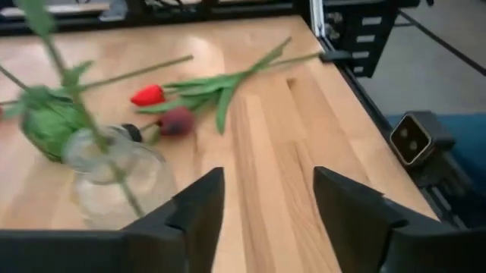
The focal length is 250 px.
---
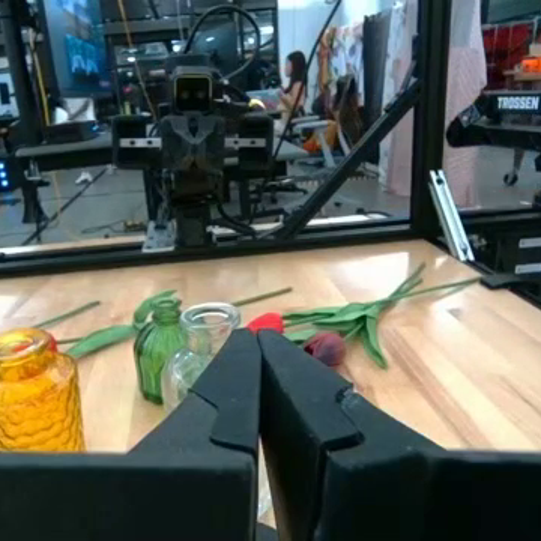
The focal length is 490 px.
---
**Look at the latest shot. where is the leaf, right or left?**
left

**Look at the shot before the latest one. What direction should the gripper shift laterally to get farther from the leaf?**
right

